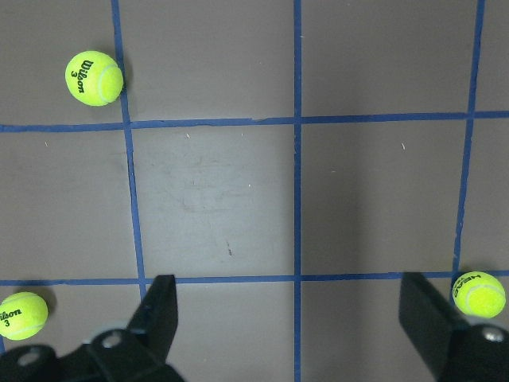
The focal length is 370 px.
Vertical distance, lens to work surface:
53 centimeters
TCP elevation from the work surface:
38 centimeters
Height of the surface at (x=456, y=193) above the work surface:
0 centimeters
